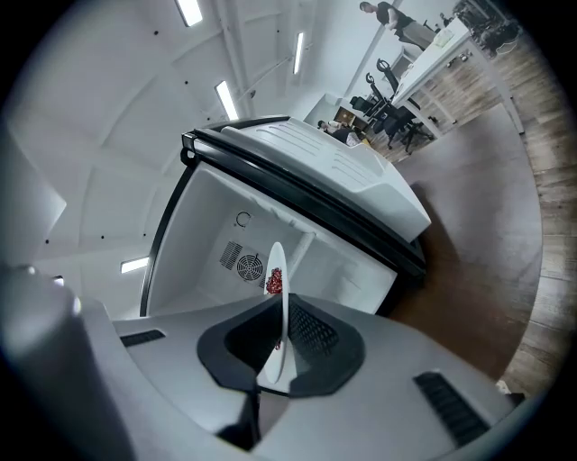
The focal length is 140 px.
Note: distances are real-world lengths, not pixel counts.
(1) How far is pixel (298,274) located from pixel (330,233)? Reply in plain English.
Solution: The 3D distance between pixel (298,274) and pixel (330,233) comes to 25.2 centimetres.
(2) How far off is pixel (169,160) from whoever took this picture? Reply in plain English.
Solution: The camera sees pixel (169,160) at a depth of 209.2 centimetres.
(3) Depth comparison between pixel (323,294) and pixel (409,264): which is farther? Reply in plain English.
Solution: Between pixel (409,264) and pixel (323,294), the one that lies farther from the camera is pixel (323,294).
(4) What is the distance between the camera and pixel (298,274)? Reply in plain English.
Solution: Pixel (298,274) lies at roughly 41.7 centimetres from the camera.
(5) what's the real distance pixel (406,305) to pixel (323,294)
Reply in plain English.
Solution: Taking depth into account, pixel (406,305) and pixel (323,294) are 25.4 centimetres apart.
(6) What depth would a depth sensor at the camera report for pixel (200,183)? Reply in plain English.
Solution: In this image, the depth of pixel (200,183) is roughly 22.4 centimetres.
